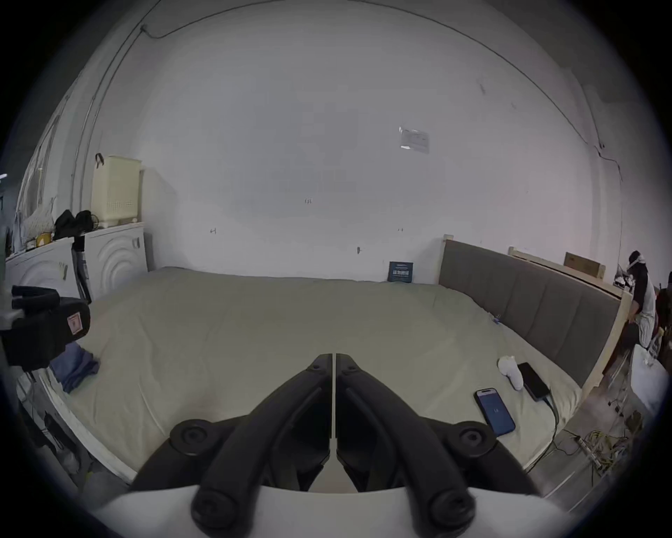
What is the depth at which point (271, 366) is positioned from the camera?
0.46 meters

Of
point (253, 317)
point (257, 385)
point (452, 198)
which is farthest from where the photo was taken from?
point (452, 198)

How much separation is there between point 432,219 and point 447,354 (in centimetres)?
99.9

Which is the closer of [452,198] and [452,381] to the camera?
[452,381]

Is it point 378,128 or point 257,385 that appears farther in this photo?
point 378,128

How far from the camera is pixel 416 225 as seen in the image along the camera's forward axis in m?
1.25

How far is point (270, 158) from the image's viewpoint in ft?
3.52

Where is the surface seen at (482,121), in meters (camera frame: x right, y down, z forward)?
(1.236, -1.252, 1.054)

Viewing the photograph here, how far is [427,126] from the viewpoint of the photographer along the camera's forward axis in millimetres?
1073

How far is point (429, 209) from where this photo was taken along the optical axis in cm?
122.9

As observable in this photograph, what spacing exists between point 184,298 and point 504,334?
53.26 inches

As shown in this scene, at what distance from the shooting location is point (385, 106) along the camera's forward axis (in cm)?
102.1

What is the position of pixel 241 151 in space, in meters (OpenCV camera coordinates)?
(-0.605, -0.753, 1.039)

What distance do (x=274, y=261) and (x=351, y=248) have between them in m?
0.50

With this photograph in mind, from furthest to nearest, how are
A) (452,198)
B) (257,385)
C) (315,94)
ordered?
(452,198) > (315,94) > (257,385)

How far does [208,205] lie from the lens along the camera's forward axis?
110.8cm

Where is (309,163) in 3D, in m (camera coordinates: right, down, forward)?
(-0.163, -0.649, 1.102)

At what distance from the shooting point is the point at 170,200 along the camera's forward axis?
1.06 meters

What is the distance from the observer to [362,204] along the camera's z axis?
3.912ft

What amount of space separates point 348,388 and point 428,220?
1387 mm

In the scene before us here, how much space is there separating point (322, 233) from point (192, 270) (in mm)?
981

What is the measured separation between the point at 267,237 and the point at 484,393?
1286 mm

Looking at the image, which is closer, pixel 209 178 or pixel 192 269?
pixel 209 178
